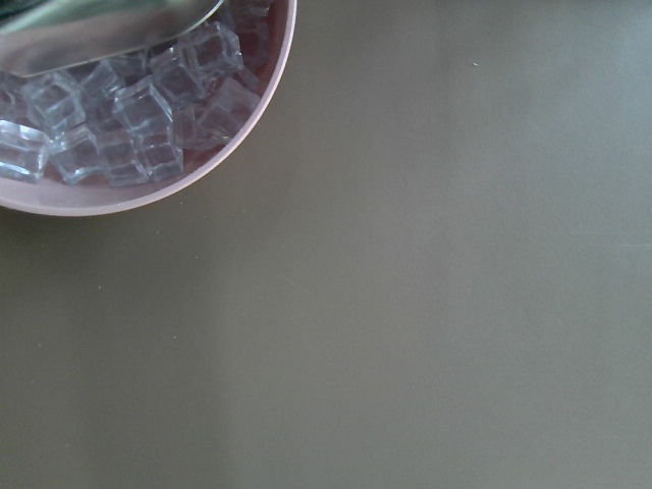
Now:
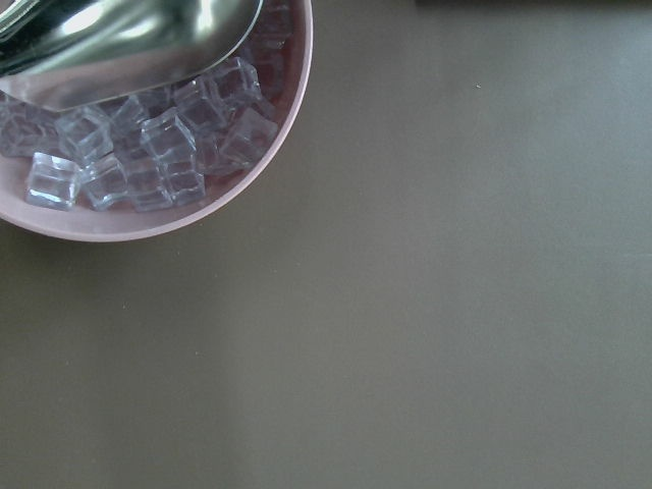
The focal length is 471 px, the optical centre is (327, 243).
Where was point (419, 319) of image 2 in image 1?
[407, 306]
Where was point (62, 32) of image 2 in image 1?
out of view
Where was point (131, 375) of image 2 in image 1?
[107, 358]
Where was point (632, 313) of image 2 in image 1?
[627, 304]
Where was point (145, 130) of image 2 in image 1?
[118, 99]
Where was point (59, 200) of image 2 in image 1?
[27, 172]
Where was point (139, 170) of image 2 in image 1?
[113, 142]
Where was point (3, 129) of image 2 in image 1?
out of view
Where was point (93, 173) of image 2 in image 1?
[63, 144]
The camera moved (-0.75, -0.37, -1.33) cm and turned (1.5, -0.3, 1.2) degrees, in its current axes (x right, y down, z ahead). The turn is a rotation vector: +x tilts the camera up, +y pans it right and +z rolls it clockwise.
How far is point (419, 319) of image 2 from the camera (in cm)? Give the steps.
Match in image 1: (407, 306)
Lens distortion: small
Without the rotation = (407, 306) rotated by (-1.5, 0.3, -1.2) degrees = (411, 317)
Parallax in x = 411 - 419 = -8 px, too small to triangulate
Depth ≈ 33.3 cm
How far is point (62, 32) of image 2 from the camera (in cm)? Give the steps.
Match in image 1: out of view, so can't triangulate
Depth ≈ 22.4 cm
